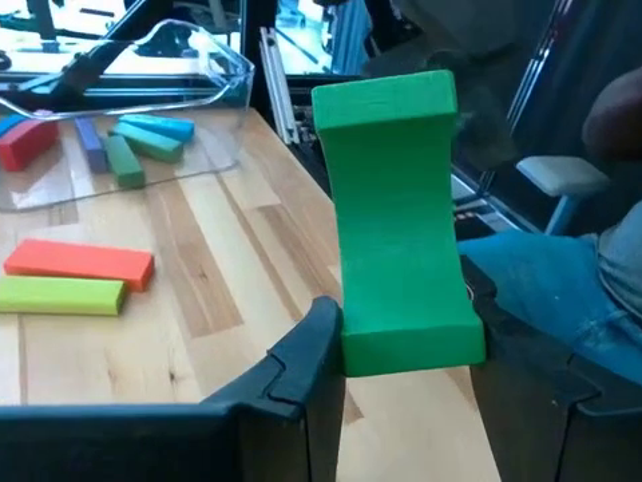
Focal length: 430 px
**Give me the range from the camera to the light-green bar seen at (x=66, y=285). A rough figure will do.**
The camera is 310 millimetres from the light-green bar seen at (x=66, y=285).

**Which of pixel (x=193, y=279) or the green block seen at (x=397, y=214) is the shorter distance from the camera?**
The nearer one is the green block seen at (x=397, y=214).

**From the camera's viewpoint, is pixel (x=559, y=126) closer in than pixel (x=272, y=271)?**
no

